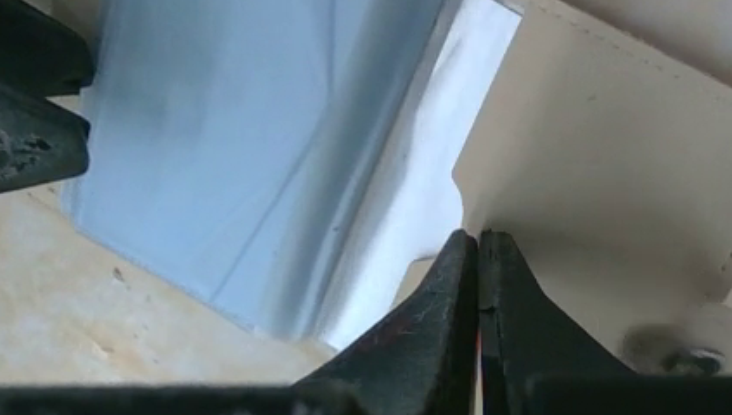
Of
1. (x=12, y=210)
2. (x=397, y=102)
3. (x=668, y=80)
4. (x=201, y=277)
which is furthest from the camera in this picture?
(x=12, y=210)

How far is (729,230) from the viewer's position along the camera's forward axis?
146mm

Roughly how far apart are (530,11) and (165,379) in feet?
0.445

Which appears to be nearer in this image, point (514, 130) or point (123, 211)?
point (514, 130)

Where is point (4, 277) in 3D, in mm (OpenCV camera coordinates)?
(-93, 18, 219)

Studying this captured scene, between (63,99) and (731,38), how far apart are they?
154mm

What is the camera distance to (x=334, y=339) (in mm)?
187

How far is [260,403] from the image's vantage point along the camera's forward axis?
0.116 ft

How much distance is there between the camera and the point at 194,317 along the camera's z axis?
203 millimetres

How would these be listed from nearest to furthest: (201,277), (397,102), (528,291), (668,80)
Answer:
(528,291), (668,80), (397,102), (201,277)

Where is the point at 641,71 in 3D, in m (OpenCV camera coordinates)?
(0.055, -0.027, 0.142)

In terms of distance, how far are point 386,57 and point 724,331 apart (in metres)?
0.093

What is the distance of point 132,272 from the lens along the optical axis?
8.07 inches

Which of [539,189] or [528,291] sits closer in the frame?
[528,291]

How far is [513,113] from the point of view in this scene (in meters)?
0.154

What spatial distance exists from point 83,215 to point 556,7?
4.80 inches

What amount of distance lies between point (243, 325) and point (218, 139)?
0.046 m

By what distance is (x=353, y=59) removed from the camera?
15.6cm

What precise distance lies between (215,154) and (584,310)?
8.8cm

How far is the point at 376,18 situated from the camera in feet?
0.499

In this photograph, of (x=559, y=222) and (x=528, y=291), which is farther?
(x=559, y=222)

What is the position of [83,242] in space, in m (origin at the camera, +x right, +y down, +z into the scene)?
(-0.070, 0.008, 0.207)

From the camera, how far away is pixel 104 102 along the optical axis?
18.1 centimetres
